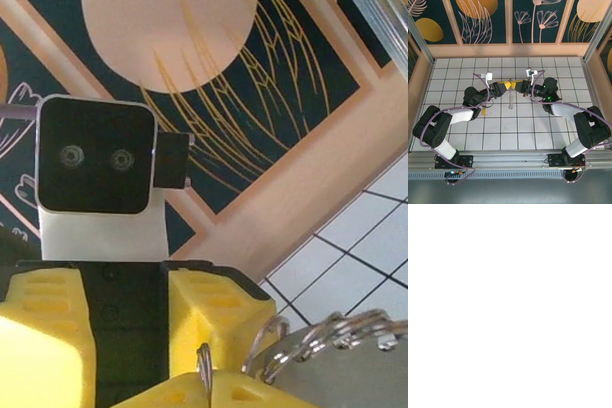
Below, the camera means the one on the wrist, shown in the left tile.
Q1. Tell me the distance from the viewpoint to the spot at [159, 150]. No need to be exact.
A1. around 18 cm

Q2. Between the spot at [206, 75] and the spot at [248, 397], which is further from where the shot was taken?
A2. the spot at [206, 75]

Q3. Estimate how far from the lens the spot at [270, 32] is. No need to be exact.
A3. around 71 cm

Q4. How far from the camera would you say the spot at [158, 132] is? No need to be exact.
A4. around 18 cm

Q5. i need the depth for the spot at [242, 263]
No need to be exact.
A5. around 75 cm

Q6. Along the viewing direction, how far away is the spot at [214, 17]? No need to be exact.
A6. around 69 cm

